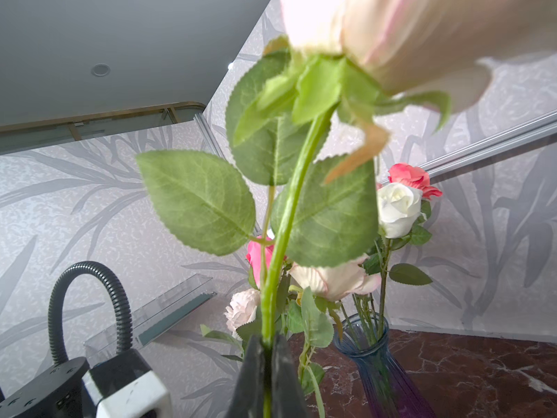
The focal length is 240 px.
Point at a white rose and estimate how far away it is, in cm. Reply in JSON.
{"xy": [399, 198], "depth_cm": 25.1}
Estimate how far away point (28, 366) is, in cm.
57.3
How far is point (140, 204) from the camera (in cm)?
80.9
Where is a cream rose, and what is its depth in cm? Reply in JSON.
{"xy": [332, 283], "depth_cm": 20.3}
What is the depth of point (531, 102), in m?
0.402
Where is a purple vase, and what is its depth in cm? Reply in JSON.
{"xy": [394, 398], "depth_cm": 39.5}
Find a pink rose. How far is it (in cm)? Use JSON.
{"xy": [406, 175], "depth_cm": 39.7}
